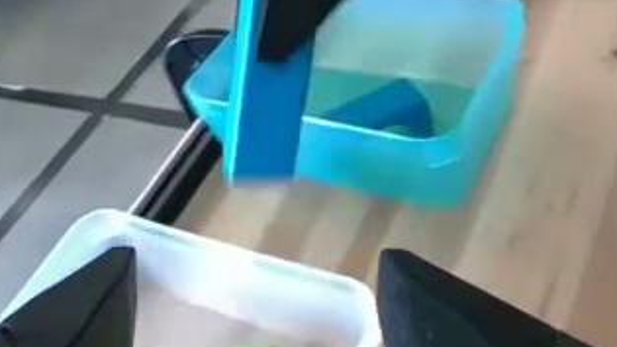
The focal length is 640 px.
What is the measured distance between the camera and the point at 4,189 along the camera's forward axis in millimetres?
1908

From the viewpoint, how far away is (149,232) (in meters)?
0.346

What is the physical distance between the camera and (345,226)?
1.292 feet

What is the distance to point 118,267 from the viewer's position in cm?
9.2

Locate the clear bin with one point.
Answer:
(333, 310)

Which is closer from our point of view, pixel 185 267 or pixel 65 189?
pixel 185 267

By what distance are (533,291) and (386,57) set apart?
0.682 ft

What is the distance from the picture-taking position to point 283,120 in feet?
0.647

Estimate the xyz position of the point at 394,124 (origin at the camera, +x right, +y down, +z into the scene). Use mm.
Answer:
(52, -31, 411)

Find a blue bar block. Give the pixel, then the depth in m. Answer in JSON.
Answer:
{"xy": [267, 77], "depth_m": 0.192}

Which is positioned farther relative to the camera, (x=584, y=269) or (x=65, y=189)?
(x=65, y=189)

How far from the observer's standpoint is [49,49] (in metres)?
2.506

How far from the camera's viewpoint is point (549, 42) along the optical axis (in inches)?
18.33

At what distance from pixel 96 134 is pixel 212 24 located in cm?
60.3

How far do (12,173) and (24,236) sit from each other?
328 millimetres

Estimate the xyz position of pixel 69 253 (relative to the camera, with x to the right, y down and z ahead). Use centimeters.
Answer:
(-13.9, 4.7, 35.3)

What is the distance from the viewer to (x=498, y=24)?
407 mm

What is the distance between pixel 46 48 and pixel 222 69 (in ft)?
7.742

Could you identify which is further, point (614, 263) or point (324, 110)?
point (324, 110)
